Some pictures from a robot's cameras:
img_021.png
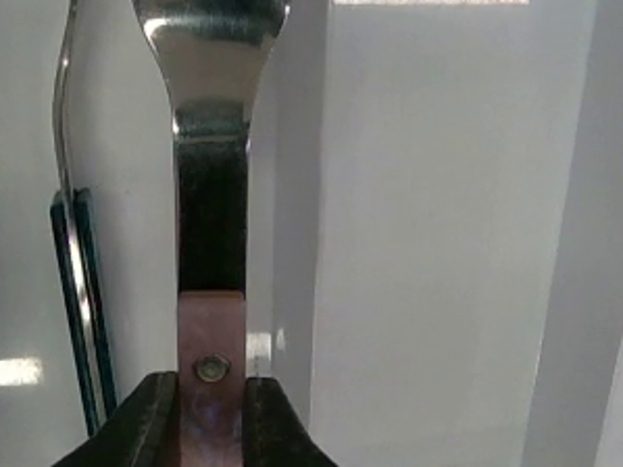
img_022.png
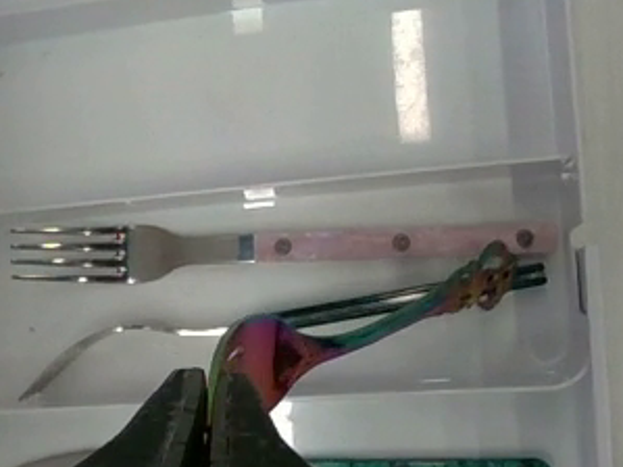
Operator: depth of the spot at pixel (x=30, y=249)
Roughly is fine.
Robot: The spot at pixel (x=30, y=249) sits about 334 mm away.
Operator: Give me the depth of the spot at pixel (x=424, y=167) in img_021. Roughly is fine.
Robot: It's 205 mm away.
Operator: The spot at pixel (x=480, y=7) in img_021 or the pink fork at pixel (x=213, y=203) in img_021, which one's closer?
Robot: the pink fork at pixel (x=213, y=203) in img_021
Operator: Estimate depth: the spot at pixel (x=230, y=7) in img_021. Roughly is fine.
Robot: That's 134 mm.
